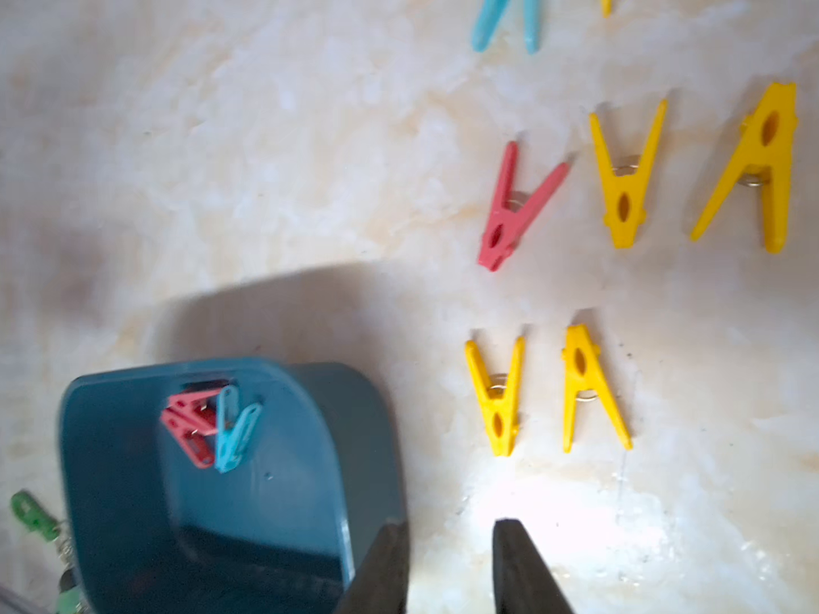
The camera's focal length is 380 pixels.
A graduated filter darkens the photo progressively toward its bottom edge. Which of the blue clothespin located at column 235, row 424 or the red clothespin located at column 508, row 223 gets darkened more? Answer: The blue clothespin
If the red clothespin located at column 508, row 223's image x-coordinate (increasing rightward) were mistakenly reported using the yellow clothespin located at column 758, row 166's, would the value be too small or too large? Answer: Too large
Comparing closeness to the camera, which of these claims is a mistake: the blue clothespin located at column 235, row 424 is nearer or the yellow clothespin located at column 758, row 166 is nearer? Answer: The blue clothespin is nearer
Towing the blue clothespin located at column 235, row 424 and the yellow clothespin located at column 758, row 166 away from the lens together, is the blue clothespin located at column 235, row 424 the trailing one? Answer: No
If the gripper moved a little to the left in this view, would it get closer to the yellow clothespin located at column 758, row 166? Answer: No
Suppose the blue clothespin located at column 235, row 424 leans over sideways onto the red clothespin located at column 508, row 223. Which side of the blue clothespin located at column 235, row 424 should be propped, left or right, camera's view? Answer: Right
